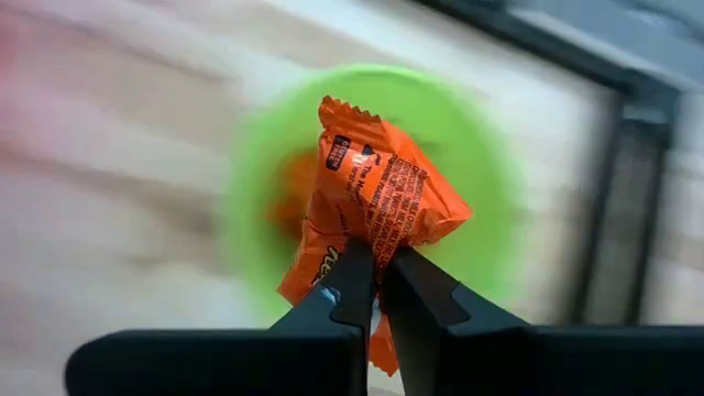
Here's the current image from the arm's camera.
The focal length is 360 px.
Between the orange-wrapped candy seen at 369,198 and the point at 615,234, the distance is 32.5 cm.
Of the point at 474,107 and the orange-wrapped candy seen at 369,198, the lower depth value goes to the orange-wrapped candy seen at 369,198.
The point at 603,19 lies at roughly 33.9 cm from the camera.
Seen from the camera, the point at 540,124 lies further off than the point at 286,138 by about 10.5 cm.
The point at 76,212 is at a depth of 25.4 cm.
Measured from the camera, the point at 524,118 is 32.3 cm away.
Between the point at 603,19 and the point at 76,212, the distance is 48.3 cm.
